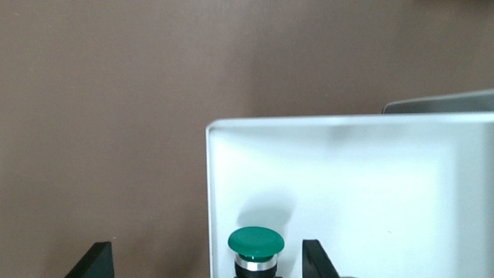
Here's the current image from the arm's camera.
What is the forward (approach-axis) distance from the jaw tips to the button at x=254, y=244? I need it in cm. Approximately 4.2 cm
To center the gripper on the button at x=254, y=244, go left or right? Right
